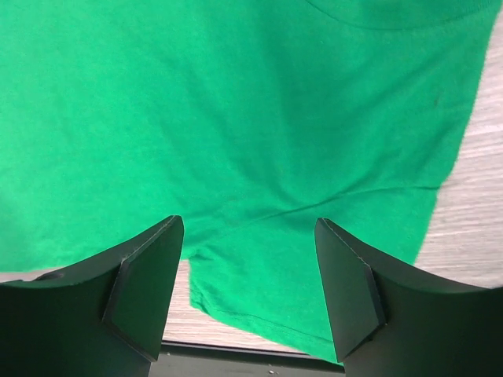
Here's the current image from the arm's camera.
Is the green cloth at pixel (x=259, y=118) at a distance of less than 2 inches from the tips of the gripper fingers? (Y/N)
N
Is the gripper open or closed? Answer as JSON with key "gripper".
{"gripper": "open"}
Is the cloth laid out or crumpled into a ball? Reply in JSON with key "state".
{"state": "laid out"}
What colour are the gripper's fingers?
The gripper's fingers are black.
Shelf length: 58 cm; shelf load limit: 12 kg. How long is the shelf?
The shelf is 58 cm long.
